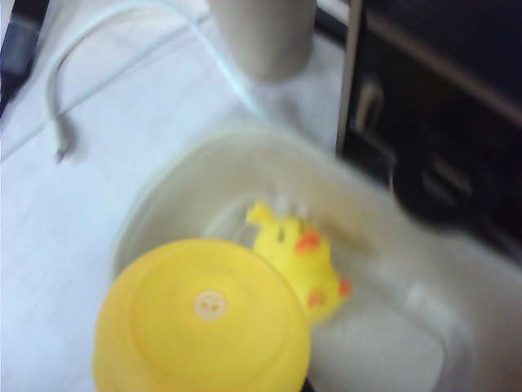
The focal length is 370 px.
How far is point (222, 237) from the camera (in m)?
0.208
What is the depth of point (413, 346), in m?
0.178
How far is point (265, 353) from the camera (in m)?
0.079
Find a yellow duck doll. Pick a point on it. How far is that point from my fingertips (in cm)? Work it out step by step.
Where the fingertips would meet: pixel (231, 339), depth ≈ 9.6 cm
Yellow duck doll: pixel (292, 245), depth ≈ 16.8 cm
Forward = object depth - fingertip depth = 16.8 - 9.6 = 7.2 cm
Right of the fingertips ≈ 2.1 cm
Down from the fingertips ≈ -1.4 cm
Total distance = √(forward² + right² + down²) = √(7.2² + 2.1² + (-1.4)²) = 7.6 cm
